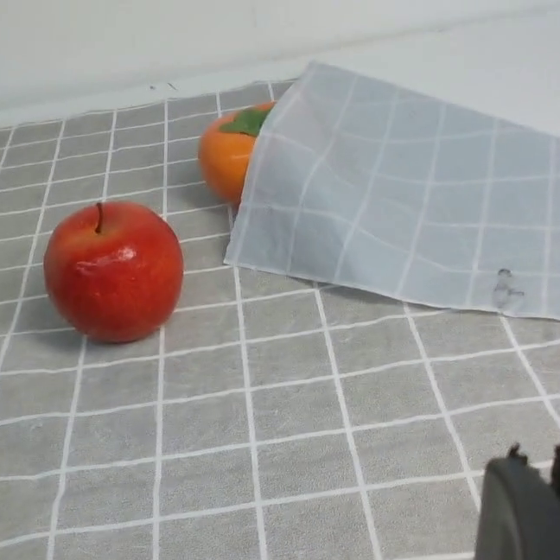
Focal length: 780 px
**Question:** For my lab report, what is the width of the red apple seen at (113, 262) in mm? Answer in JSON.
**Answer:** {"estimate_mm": 78}

